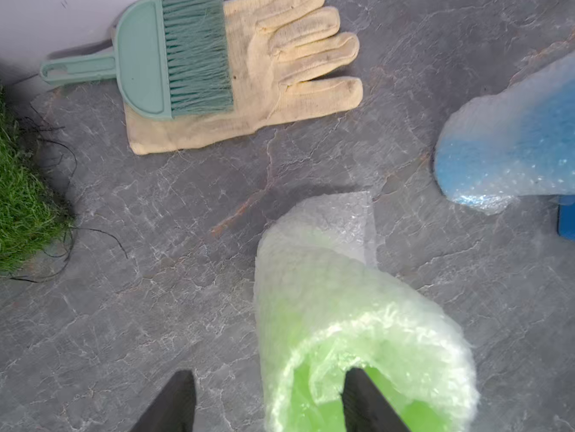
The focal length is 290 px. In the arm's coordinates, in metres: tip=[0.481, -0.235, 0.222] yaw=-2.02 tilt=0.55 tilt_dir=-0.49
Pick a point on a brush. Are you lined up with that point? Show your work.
Brush: at (168, 53)
Spot straight below the gripper: (258, 293)
Offset right in the picture ≈ -0.089 m
Offset up in the picture ≈ 0.229 m
Picture right, in the arm's axes = (cos(yaw), sin(yaw)) = (cos(-2.02), sin(-2.02)) = (-0.434, -0.901)
Picture up, in the arm's axes = (-sin(yaw), cos(yaw)) = (0.901, -0.434)
Move = offset right × picture right + offset up × picture up = -0.089 × (-0.434, -0.901) + 0.229 × (0.901, -0.434) = (0.245, -0.019) m
Goal = tip + move = (0.481, -0.235) + (0.245, -0.019) = (0.726, -0.254) m
Length of the move = √(0.245² + (-0.019)²) = 0.246 m
Lined up (within 0.02 m)? 0.246 ≥ 0.02, so no
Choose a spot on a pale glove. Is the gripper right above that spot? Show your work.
Pale glove: at (276, 70)
Spot straight below the gripper: (258, 293)
Offset right in the picture ≈ 0.020 m
Offset up in the picture ≈ 0.212 m
Picture right, in the arm's axes = (cos(yaw), sin(yaw)) = (cos(-2.02), sin(-2.02)) = (-0.434, -0.901)
Picture up, in the arm's axes = (-sin(yaw), cos(yaw)) = (0.901, -0.434)
Move = offset right × picture right + offset up × picture up = 0.020 × (-0.434, -0.901) + 0.212 × (0.901, -0.434) = (0.182, -0.110) m
Goal = tip + move = (0.481, -0.235) + (0.182, -0.110) = (0.663, -0.345) m
Length of the move = √(0.182² + (-0.110)²) = 0.213 m
Lined up (within 0.02 m)? 0.213 ≥ 0.02, so no
